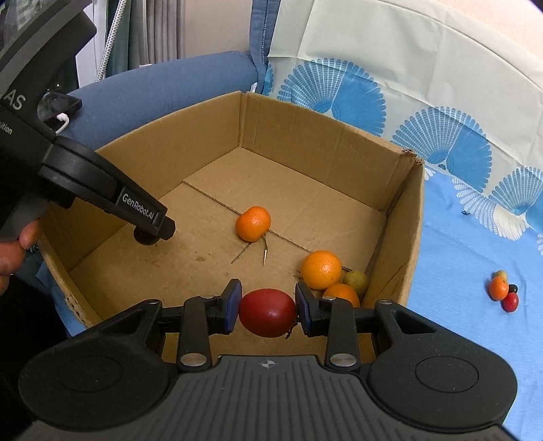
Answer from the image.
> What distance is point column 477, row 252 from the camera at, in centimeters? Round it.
33 cm
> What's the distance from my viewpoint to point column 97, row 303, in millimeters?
198 mm
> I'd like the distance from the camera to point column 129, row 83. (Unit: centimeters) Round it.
32 cm
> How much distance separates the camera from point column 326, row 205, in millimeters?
339 mm
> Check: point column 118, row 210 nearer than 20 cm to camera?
Yes
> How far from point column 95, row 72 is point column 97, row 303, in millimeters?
1030 mm
